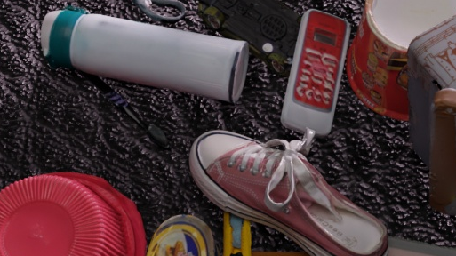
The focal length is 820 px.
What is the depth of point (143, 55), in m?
0.85
